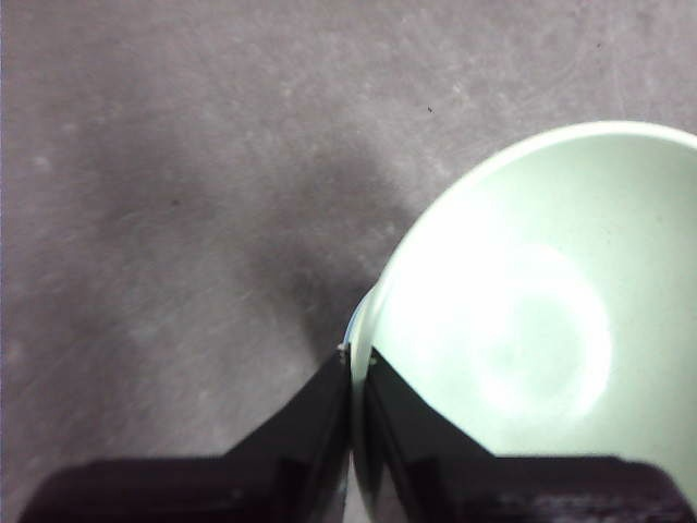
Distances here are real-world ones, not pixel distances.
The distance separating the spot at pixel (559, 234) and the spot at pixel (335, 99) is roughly 29 cm.
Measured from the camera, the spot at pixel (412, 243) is 11 cm away.
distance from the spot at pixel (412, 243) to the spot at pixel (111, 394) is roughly 25 cm
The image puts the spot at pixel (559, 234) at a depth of 16 cm.
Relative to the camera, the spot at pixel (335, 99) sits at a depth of 41 cm.
